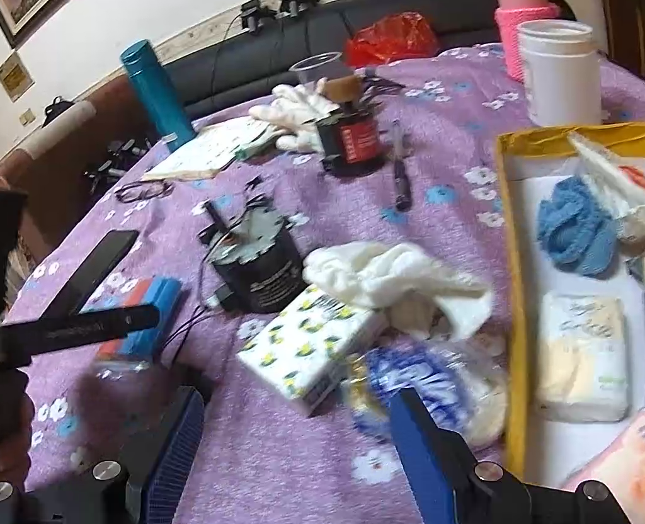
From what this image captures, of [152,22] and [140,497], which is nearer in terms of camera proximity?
[140,497]

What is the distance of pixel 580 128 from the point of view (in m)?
0.246

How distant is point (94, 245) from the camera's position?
476mm

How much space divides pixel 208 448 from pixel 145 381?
8.8cm

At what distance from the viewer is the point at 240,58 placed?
4.691ft

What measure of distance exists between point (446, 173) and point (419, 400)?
26.1cm

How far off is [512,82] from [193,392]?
1.734 feet

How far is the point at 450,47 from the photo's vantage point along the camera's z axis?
119.2cm

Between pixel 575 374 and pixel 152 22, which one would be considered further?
pixel 152 22

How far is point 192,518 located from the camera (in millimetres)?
166

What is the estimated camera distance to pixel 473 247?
249mm

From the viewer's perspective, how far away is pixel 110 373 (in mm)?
272

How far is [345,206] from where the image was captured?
0.337m

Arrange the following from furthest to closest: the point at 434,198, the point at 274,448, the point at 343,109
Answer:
the point at 343,109, the point at 434,198, the point at 274,448

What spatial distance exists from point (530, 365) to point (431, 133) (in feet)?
0.945

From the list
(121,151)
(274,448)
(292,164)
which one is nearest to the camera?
(274,448)

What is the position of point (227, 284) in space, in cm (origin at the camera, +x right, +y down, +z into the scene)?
(-6.6, 1.5, 26.4)

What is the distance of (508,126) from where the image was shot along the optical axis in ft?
1.182

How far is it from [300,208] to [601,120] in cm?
33.0

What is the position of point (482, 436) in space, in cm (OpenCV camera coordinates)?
(7.2, 7.5, 14.9)

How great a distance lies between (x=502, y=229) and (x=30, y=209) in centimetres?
152.3

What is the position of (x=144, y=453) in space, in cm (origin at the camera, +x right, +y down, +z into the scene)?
(-4.3, 4.6, 7.8)

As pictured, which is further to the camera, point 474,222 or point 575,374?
point 474,222
